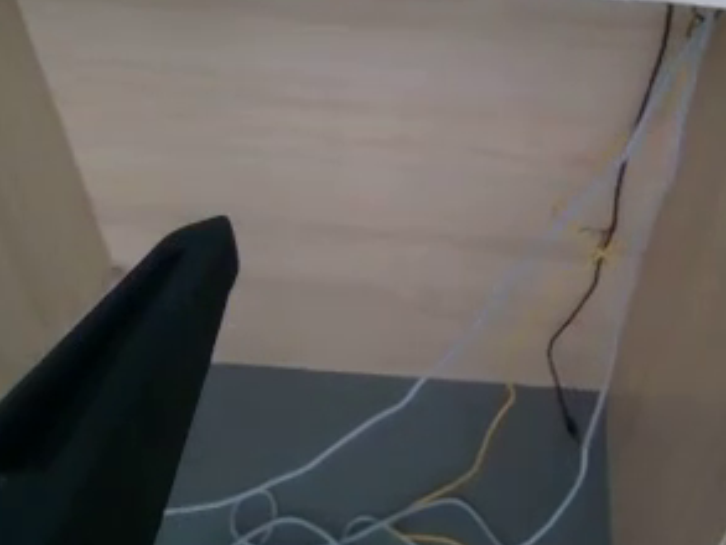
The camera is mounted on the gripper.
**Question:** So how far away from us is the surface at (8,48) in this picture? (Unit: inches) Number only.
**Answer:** 36.4

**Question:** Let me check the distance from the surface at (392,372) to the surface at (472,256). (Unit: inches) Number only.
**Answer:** 11.4

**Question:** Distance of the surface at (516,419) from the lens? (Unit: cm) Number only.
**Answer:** 121.1

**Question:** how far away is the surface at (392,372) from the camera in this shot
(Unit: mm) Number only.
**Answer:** 1286

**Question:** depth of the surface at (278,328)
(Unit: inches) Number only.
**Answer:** 49.5

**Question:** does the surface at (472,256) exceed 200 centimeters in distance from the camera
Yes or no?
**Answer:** No.

